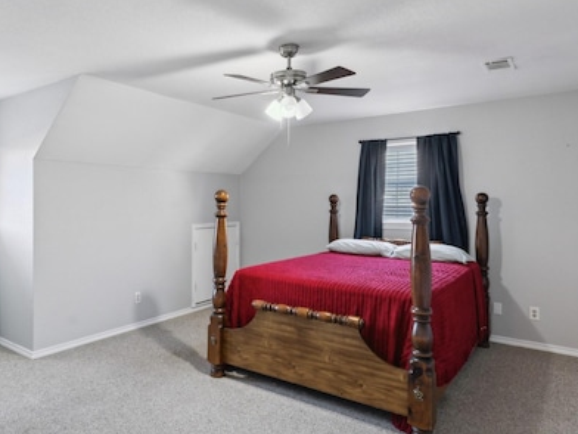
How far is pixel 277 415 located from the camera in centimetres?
293

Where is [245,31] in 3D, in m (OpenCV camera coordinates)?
(-0.27, -1.09, 2.60)

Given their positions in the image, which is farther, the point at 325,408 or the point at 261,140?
the point at 261,140

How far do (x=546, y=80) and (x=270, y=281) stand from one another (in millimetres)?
2795

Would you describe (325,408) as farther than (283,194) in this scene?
No

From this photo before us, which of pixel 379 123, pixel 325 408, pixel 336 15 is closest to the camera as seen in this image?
pixel 336 15

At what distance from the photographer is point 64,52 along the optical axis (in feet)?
9.04

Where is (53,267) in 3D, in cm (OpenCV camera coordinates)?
(-212, 46, 377)

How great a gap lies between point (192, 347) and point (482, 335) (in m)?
2.67

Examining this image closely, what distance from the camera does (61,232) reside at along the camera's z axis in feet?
12.6

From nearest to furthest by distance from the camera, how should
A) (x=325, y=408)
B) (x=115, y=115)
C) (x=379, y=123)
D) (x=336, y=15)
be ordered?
(x=336, y=15), (x=325, y=408), (x=115, y=115), (x=379, y=123)

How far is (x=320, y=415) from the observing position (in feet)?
9.78

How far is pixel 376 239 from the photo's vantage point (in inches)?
201

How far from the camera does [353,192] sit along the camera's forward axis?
17.7 feet

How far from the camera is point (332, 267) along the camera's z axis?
3.84 m

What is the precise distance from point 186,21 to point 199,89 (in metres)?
1.46

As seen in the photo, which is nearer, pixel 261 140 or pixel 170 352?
pixel 170 352

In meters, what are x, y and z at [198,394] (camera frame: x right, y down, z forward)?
(-0.66, 1.26, 3.15)

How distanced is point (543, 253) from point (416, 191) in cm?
236

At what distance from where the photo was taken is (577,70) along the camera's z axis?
368 cm

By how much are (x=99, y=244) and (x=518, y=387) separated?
3701 millimetres

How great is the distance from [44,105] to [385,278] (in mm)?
3067

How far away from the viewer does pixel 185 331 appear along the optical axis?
4.59m
